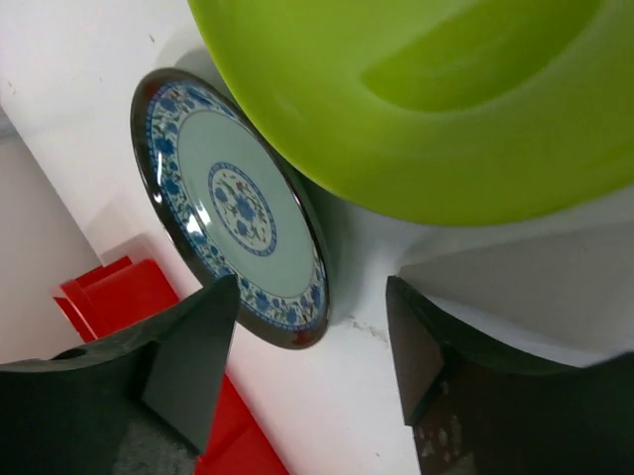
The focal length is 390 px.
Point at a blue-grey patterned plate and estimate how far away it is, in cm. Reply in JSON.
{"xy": [232, 207], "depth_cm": 20.7}
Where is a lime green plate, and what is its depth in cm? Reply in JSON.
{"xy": [432, 111], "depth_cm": 9.9}
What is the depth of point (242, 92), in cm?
13.0
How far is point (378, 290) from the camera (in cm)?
16.0
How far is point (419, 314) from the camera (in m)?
0.10
